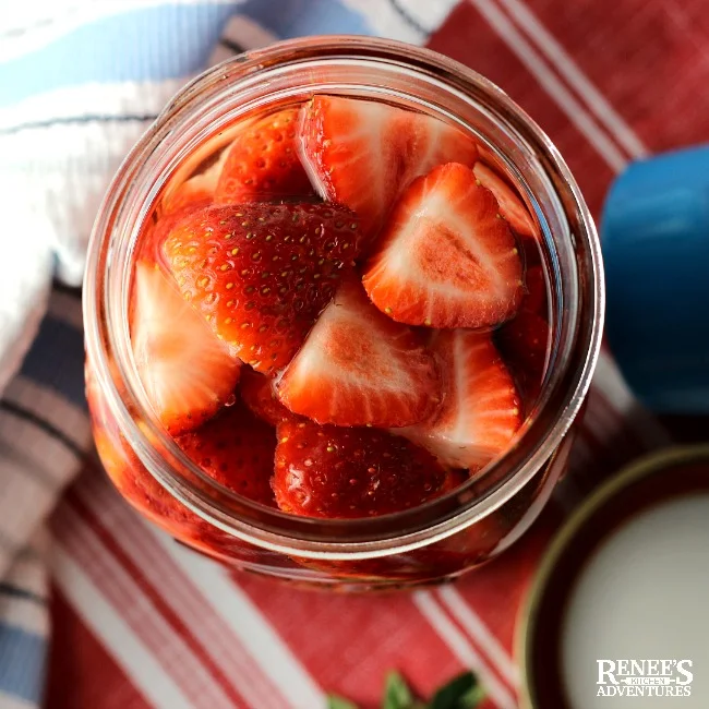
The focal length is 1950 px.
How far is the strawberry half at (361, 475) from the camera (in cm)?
30.2
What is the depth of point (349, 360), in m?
0.303
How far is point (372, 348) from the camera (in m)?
0.311
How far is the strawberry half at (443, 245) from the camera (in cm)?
30.7
